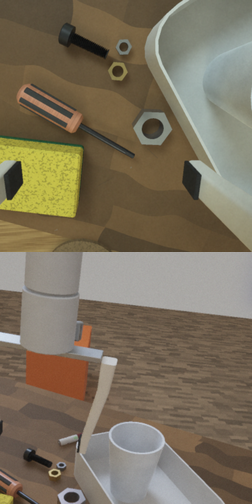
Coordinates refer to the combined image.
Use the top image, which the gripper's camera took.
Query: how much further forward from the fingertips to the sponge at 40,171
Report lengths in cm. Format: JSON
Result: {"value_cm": 7.2}
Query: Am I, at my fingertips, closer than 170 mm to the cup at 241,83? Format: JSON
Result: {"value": true}
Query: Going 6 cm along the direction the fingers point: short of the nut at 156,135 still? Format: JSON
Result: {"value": true}
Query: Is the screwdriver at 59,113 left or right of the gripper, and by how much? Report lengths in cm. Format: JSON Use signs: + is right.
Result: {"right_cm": -4.0}
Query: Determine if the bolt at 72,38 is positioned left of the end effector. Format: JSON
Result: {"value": true}
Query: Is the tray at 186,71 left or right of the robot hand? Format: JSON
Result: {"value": "right"}
